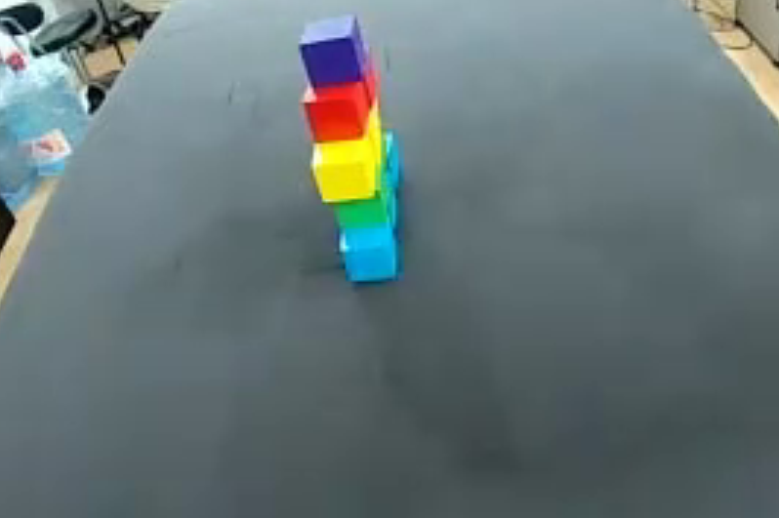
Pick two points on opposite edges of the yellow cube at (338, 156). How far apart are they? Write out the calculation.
Real size: about 4.3 cm
Opposite edges: (310, 160), (383, 151)
Apparent size = sqrt((383 - 310)^2 + (160 - 151)^2) = 74 px
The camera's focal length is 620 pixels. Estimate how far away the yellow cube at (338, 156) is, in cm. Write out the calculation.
Depth = focal length * real size / apparent size = 620 * 4.3 / 74 = 36.0 cm
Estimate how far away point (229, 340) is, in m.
0.393
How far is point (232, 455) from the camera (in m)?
0.344
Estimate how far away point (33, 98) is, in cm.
177.2
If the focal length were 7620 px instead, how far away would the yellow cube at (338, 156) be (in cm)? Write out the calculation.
Depth = focal length * real size / apparent size = 7620 * 4.3 / 74 = 442.8 cm
